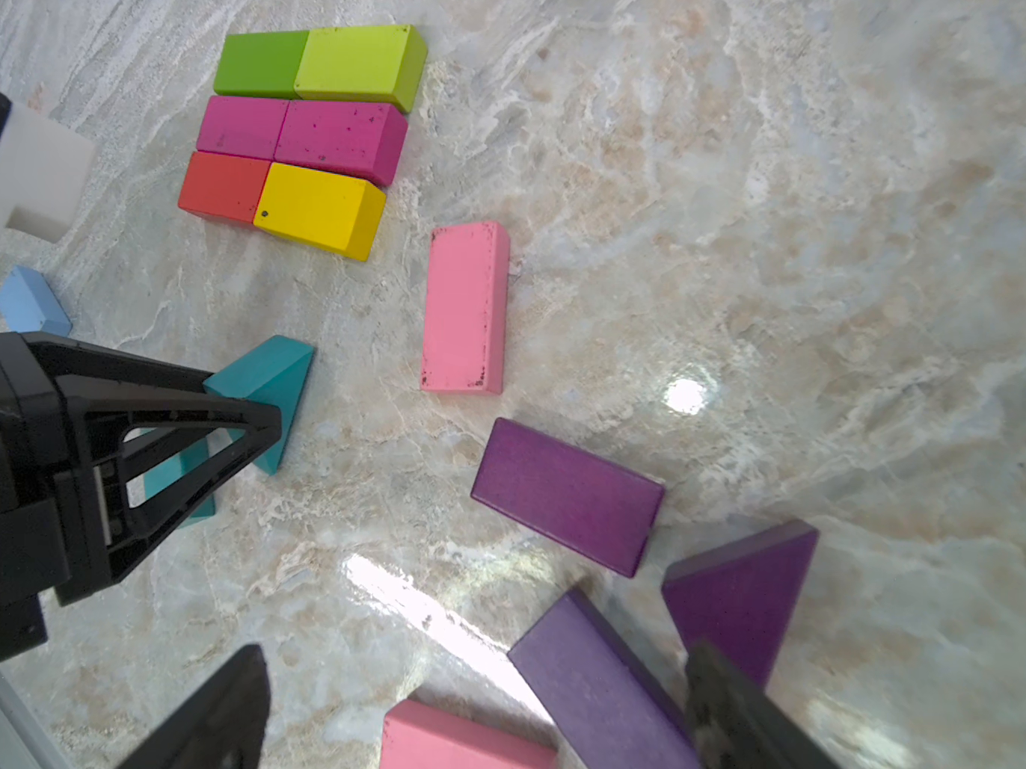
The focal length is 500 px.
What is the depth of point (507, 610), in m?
0.182
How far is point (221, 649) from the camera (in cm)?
23.3
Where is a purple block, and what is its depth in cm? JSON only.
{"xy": [583, 501], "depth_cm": 16.2}
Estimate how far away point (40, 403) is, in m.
0.144
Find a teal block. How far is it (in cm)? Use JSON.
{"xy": [264, 376], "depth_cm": 21.8}
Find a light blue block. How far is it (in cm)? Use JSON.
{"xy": [30, 307], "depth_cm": 31.1}
